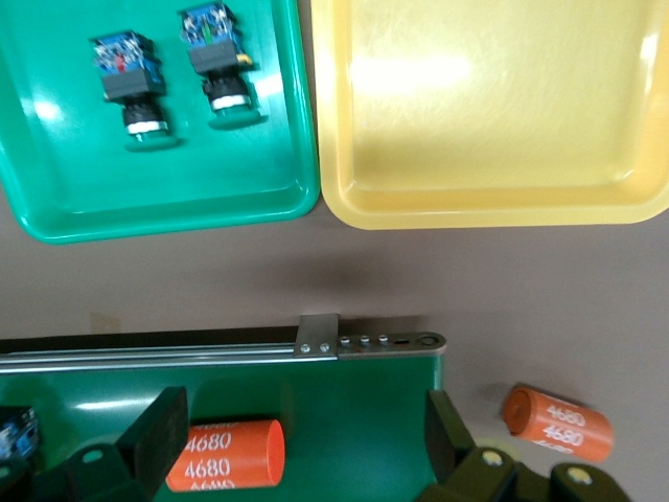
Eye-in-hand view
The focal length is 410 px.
tool tip to the orange cylinder @ [225, 455], distance please
Give it in cm.

The gap is 18 cm.

